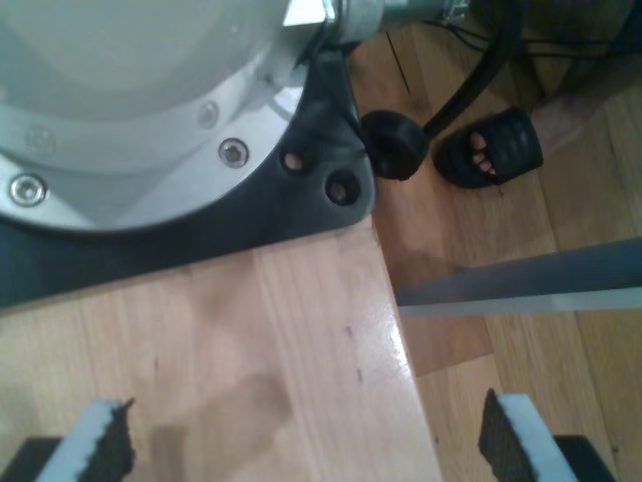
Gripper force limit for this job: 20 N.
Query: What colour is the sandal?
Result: black
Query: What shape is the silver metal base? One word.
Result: round
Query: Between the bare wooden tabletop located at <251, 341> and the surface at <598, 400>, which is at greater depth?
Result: the surface at <598, 400>
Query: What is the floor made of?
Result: wooden planks
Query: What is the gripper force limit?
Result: 20 N
